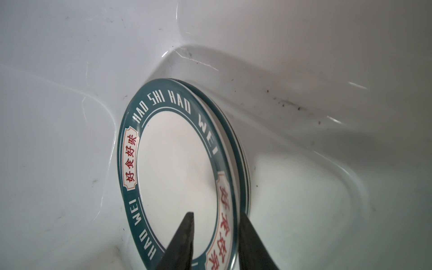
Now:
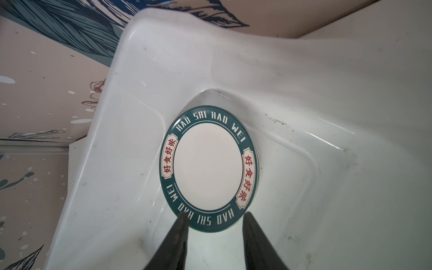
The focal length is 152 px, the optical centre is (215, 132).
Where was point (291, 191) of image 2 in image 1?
[309, 235]
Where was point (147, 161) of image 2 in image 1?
[99, 164]
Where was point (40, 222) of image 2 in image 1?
hidden
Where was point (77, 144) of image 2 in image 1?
hidden
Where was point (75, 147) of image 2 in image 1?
hidden
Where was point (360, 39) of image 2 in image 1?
out of view
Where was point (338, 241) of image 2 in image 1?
out of view
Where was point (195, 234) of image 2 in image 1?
hidden
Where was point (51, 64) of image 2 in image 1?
out of view
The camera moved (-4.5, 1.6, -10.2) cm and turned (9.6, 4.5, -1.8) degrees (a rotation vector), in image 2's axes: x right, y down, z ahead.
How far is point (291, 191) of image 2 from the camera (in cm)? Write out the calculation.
Match in image 1: (309, 235)
Lens distortion: small, but non-square pixels can throw off triangulation
Depth by eye ≈ 20.6 cm
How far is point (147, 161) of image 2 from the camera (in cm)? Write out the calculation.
Match in image 1: (99, 164)
Lens distortion: small
With the camera's turn undone = (99, 164) rotated by (-9.6, -4.5, 1.8) degrees = (70, 191)
Parallax in x = 70 - 147 = -77 px
Pixels from centre = 70 - 215 = -145 px
Depth = (focal length · move right - pixels from centre · move ahead) / parallax = (152 · (-4.5) - (-145) · (-10.2)) / (-77) = (-684 - 1479) / (-77) = -2163 / (-77) = 28.1 cm
